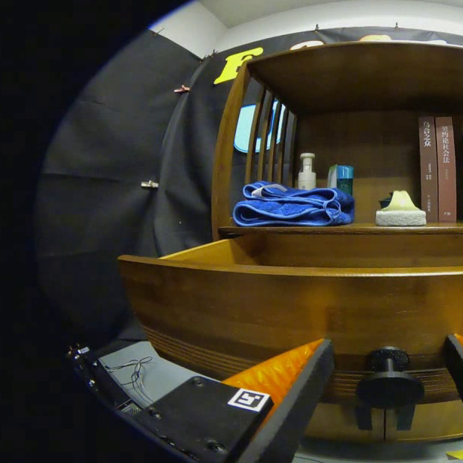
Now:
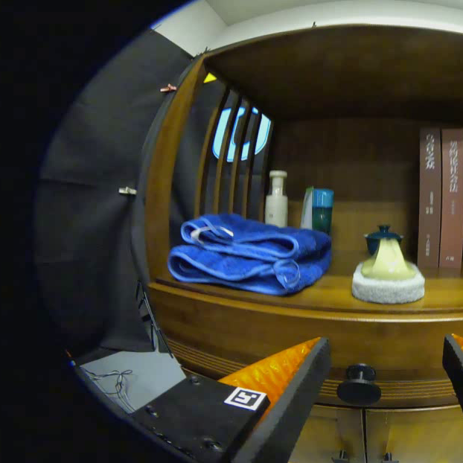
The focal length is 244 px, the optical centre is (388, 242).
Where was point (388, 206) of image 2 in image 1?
[395, 180]
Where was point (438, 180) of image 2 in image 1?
[434, 155]
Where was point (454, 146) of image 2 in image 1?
[445, 129]
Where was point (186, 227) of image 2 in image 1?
[247, 188]
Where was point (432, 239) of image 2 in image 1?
[431, 198]
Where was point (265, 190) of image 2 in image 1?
[294, 171]
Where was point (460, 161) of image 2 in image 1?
[450, 140]
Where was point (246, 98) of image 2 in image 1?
[277, 96]
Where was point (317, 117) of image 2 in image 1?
[333, 111]
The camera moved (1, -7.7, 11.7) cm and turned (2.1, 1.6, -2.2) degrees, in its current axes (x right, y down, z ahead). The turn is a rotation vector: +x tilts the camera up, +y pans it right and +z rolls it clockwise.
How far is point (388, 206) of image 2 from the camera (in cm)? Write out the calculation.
Match in image 1: (395, 180)
Lens distortion: too large to triangulate
Depth ≈ 53.8 cm
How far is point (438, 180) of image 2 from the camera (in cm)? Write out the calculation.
Match in image 1: (434, 155)
Lens distortion: too large to triangulate
Depth ≈ 37.6 cm
